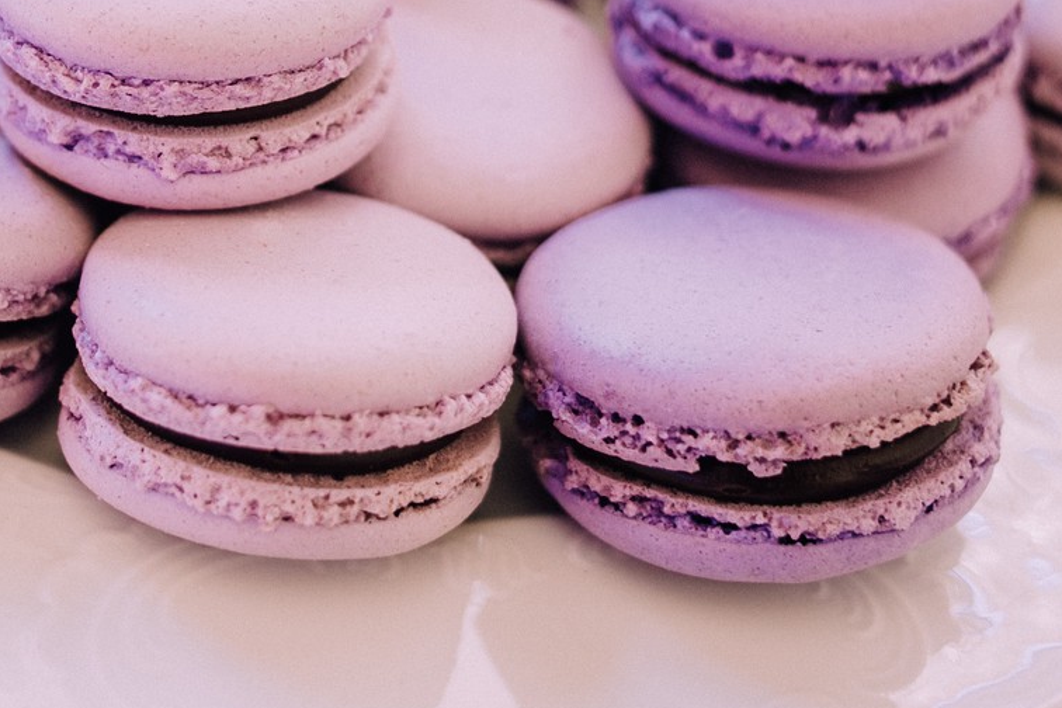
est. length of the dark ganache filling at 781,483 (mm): 39
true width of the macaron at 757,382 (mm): 45
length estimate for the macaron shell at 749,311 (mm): 45
